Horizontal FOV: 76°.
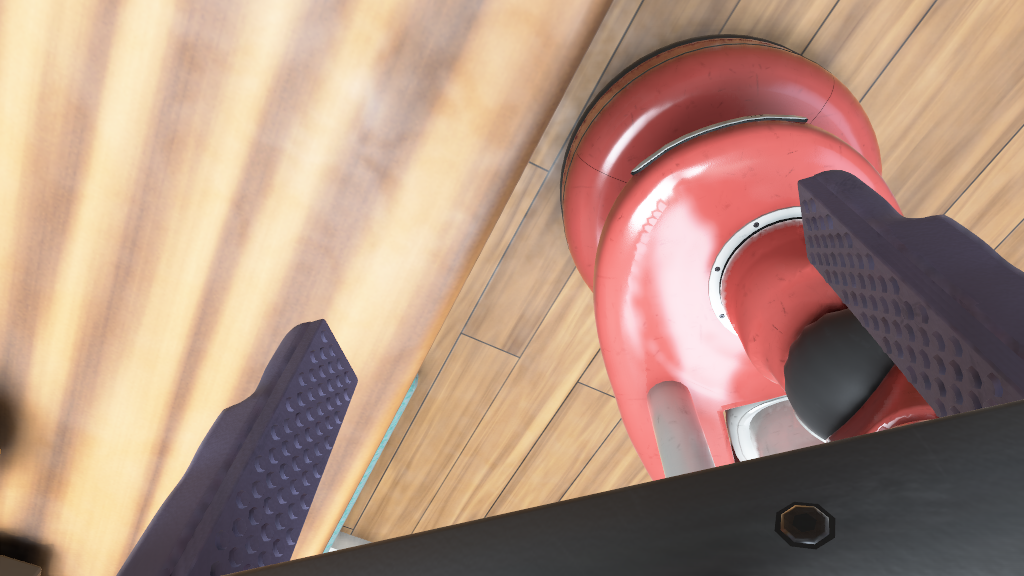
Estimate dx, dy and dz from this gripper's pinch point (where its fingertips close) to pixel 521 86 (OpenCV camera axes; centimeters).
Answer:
(-0.7, -8.1, 11.1)

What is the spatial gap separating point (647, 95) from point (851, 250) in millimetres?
831

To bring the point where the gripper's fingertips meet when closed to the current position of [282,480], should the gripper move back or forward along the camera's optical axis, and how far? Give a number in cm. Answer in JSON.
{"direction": "back", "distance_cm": 2.9}

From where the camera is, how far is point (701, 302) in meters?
0.711

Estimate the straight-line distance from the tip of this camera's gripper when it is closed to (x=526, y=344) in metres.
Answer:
1.141

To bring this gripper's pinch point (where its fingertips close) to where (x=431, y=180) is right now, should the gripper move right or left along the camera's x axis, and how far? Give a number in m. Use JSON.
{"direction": "left", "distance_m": 0.046}

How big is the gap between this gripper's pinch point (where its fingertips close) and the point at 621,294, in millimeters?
569

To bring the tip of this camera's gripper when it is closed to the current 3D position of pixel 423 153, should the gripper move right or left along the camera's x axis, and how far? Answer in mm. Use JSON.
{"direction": "left", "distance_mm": 48}

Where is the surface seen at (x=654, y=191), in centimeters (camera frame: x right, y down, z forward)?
(14.3, -9.7, 65.6)

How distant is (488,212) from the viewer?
0.954 ft

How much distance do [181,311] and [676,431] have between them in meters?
0.520

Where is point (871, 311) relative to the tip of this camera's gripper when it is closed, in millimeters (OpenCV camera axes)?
(53, 4, -37)

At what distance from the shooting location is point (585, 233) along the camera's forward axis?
98.9 cm

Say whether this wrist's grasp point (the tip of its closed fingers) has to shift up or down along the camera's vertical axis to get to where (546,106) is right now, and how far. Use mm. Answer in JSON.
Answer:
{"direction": "up", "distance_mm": 75}

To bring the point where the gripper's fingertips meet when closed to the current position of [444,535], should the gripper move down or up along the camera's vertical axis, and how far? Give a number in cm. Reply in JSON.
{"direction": "down", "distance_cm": 2.5}

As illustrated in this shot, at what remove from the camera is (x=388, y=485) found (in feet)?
4.873

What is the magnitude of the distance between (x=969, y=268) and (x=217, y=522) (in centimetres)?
12.1

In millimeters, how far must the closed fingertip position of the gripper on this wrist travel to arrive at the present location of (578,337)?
1136

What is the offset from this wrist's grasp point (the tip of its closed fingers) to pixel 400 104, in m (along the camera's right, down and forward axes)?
(-0.056, -0.075, 0.115)

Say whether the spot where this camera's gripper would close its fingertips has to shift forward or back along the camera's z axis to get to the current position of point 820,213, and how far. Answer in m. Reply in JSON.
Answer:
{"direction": "back", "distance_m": 0.024}
